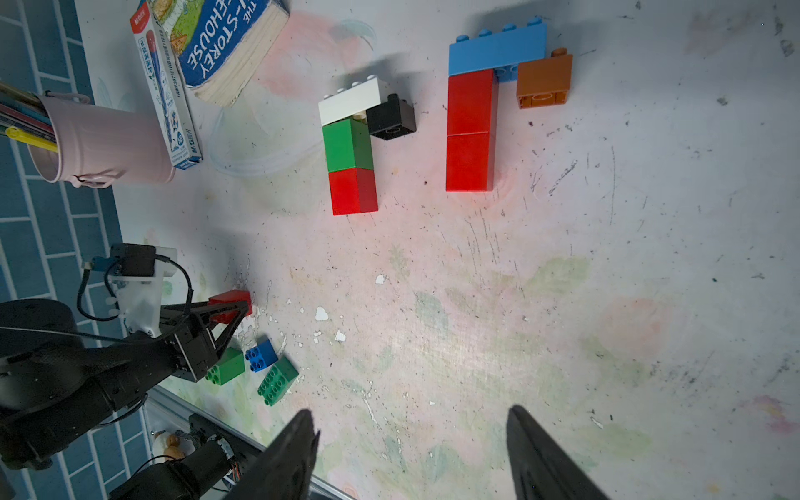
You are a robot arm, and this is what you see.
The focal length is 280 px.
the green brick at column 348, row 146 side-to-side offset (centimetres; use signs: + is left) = +5.3
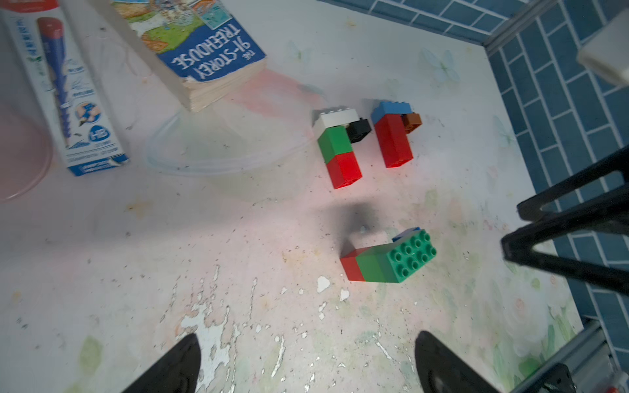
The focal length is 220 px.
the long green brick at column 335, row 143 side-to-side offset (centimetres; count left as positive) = -3.9
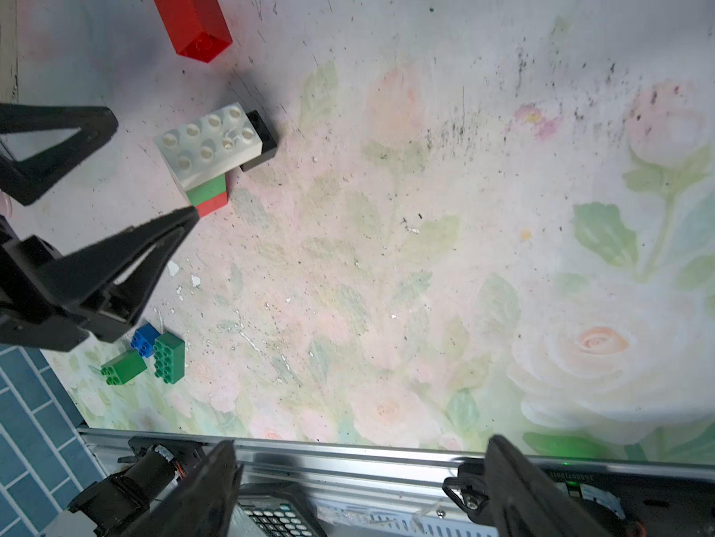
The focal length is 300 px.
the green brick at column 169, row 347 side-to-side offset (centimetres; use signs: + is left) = +25.0
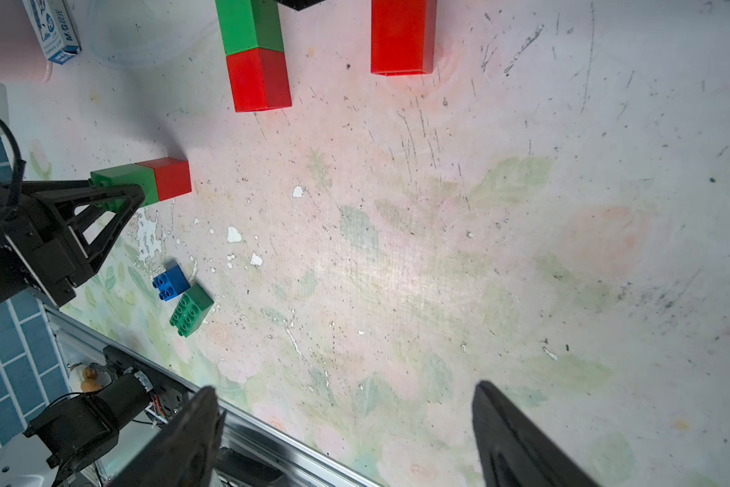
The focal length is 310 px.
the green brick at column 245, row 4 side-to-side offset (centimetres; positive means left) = +6.7
